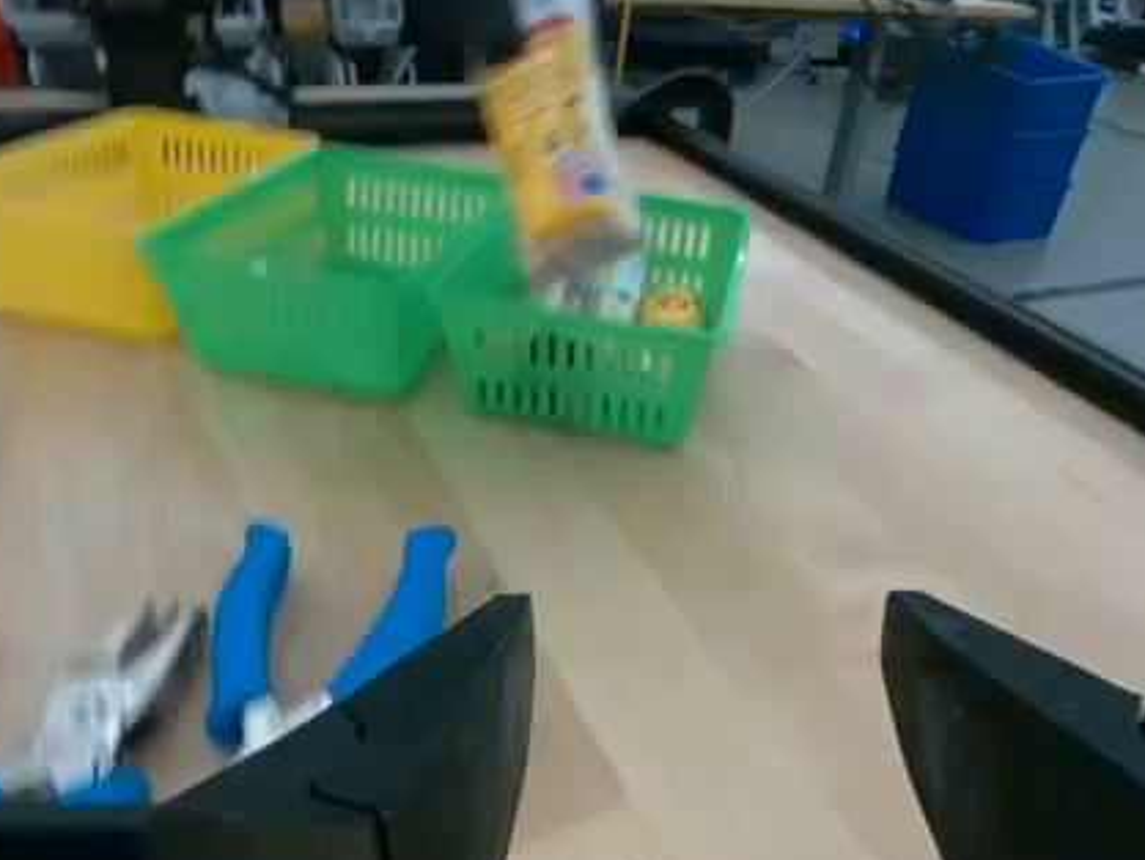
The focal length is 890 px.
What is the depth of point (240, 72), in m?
0.63
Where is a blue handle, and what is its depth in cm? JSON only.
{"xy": [248, 603], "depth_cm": 24.4}
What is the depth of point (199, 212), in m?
0.37
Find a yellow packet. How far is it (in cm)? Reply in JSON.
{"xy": [547, 108], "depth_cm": 24.8}
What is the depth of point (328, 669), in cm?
24.8
